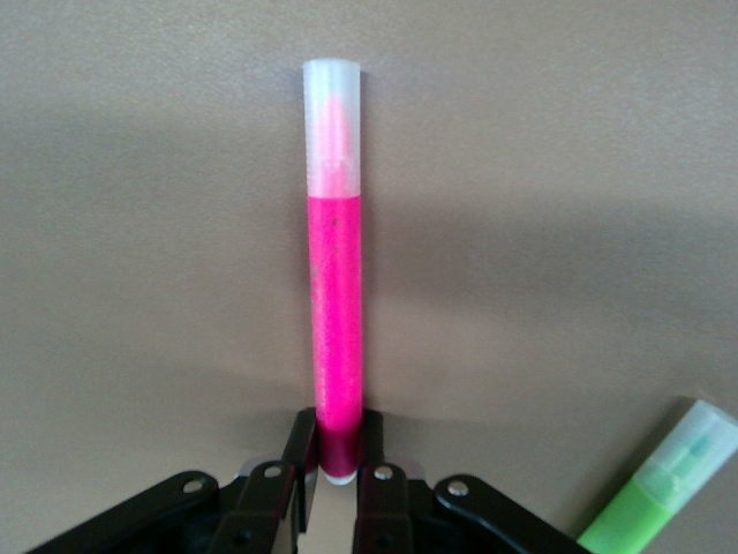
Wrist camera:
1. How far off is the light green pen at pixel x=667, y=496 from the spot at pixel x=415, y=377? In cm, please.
9.2
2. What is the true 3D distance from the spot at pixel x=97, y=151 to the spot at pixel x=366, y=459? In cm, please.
12.4
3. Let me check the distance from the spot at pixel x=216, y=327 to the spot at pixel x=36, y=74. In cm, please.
9.3
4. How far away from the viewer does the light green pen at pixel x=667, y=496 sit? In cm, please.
14.7
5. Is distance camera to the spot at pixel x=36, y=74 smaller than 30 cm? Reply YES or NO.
YES
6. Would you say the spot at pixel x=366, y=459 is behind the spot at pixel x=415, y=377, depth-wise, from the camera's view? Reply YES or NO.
NO
